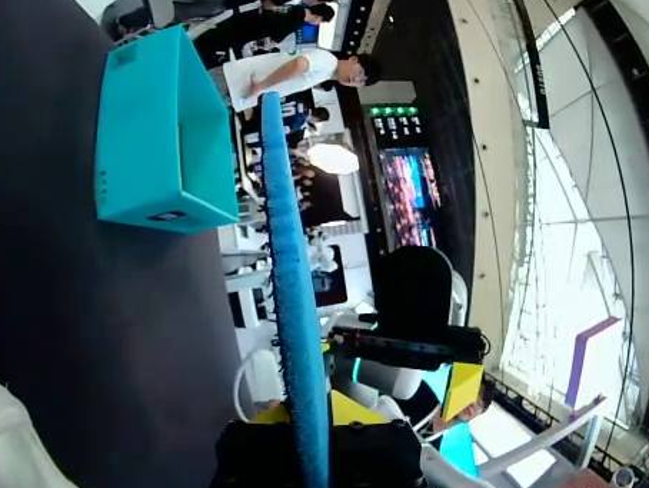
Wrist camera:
Depth to the surface at <416, 96>, please. I need it in metres. Answer in JSON. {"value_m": 6.72}
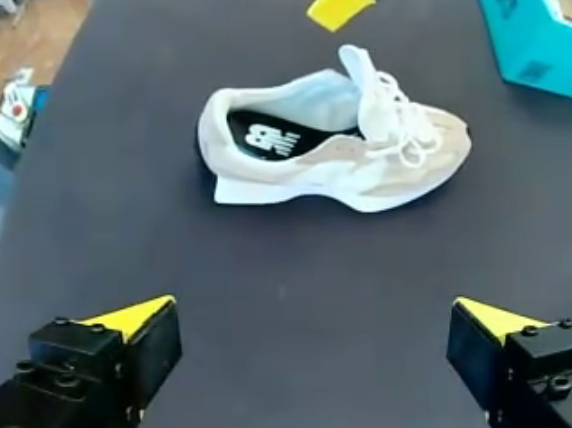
Depth to the surface at <522, 227>, please. I need it in metres. Answer in JSON. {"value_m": 0.40}
